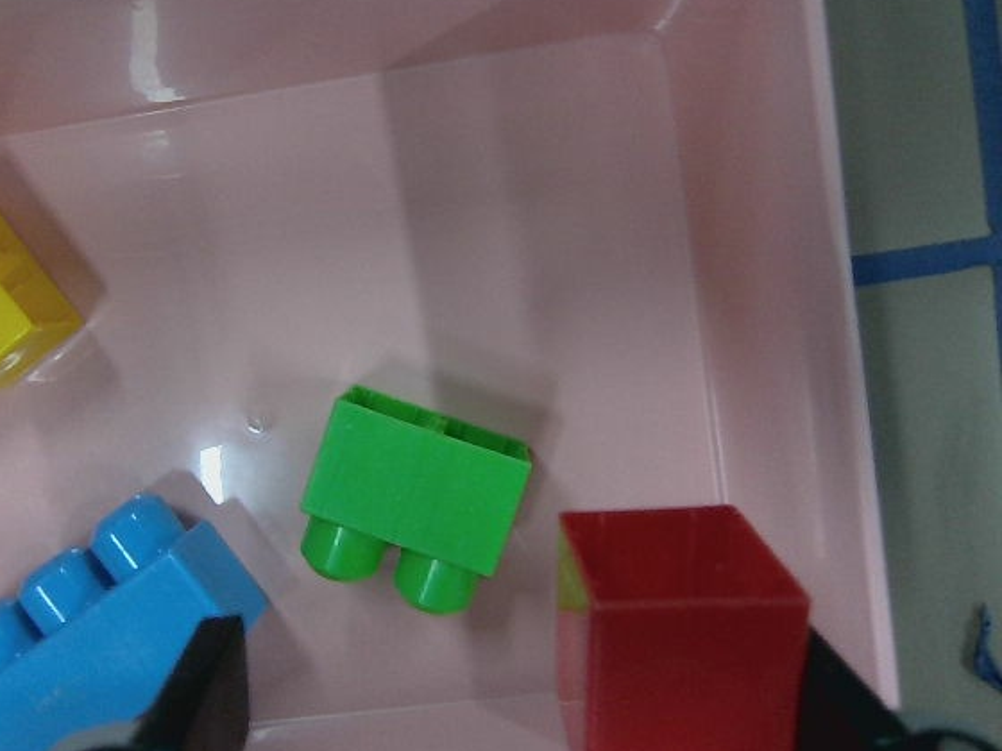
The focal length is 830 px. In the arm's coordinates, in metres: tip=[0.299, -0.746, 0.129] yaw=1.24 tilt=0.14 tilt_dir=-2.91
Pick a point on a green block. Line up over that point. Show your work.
Green block: at (414, 492)
Where the gripper would land: (497, 521)
Error right in the image ≈ -0.025 m
Error up in the image ≈ 0.009 m
Image right, in the arm's axes = (cos(yaw), sin(yaw)) = (cos(1.24), sin(1.24)) = (0.325, 0.946)
Image up, in the arm's axes = (-sin(yaw), cos(yaw)) = (-0.946, 0.325)
Move = error right × image right + error up × image up = -0.025 × (0.325, 0.946) + 0.009 × (-0.946, 0.325) = (-0.017, -0.021) m
Target = tip + move = (0.299, -0.746) + (-0.017, -0.021) = (0.282, -0.767) m
Distance to move = √((-0.017)² + (-0.021)²) = 0.027 m
Lined up before moving (within 0.02 m)? 0.027 ≥ 0.02, so no
